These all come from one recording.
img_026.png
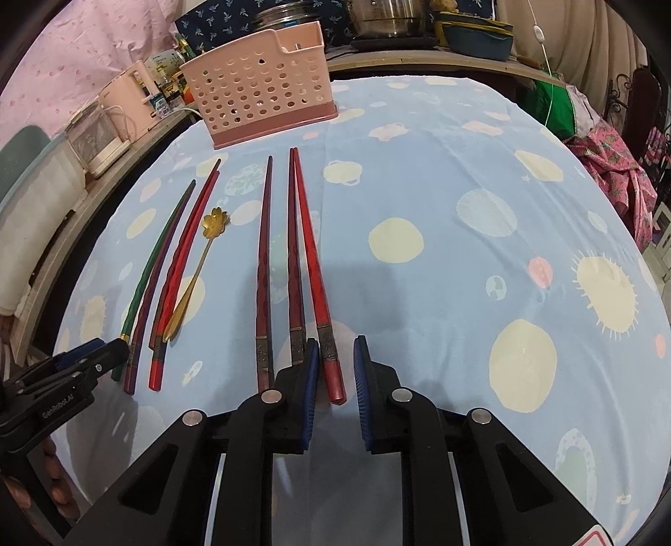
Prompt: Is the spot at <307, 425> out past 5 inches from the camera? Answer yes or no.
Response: no

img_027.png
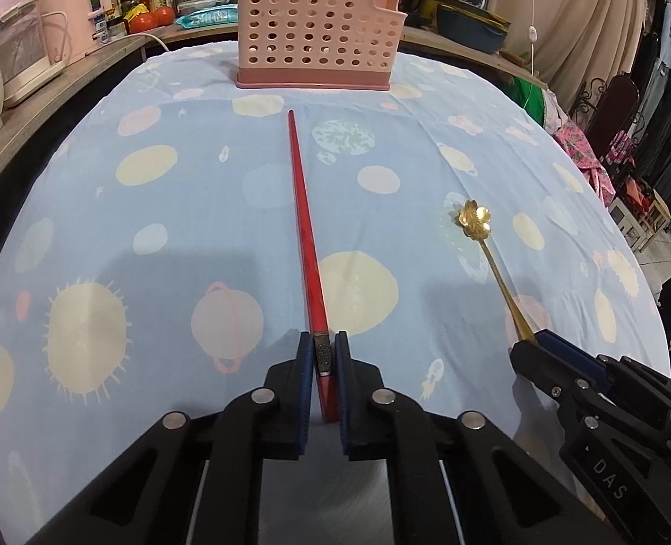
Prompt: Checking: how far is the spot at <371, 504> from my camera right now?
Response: 3.6 inches

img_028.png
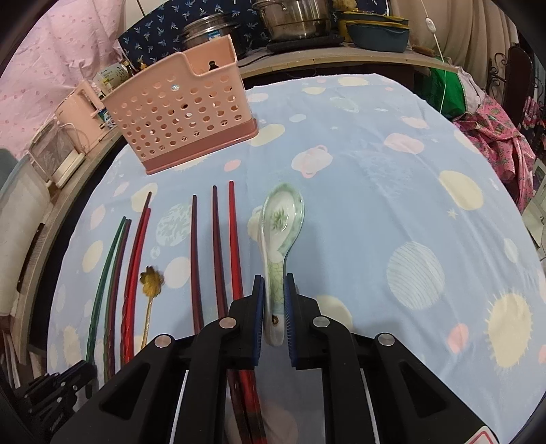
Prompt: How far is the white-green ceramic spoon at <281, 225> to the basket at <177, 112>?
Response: 7.8 inches

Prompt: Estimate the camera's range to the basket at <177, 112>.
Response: 8.3 inches

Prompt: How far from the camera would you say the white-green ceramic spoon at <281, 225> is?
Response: 5.7 inches

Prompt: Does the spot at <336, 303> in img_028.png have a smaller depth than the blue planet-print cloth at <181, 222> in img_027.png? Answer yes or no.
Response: yes

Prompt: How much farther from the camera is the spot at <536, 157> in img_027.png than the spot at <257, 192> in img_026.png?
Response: 2.1 inches

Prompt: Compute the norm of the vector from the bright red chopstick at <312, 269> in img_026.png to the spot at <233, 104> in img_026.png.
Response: 10.7 inches

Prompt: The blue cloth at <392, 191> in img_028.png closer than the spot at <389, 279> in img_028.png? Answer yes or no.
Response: no

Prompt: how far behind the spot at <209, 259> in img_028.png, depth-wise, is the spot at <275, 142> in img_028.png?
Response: 2.8 inches

